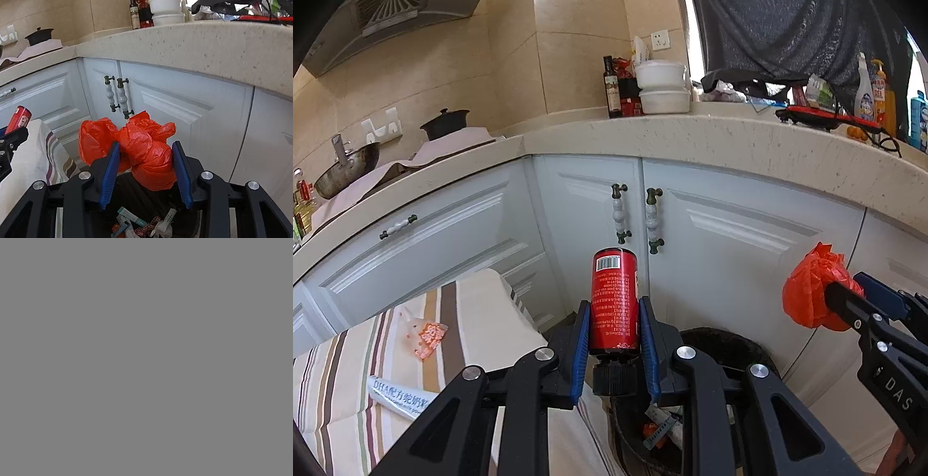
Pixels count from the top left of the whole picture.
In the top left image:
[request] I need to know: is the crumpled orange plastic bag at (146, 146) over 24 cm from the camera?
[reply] nope
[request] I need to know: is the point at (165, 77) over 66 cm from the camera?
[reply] nope
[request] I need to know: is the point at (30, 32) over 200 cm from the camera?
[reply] nope
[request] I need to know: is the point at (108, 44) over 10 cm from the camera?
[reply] yep
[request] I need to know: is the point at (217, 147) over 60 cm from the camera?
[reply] nope
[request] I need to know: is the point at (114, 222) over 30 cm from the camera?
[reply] yep
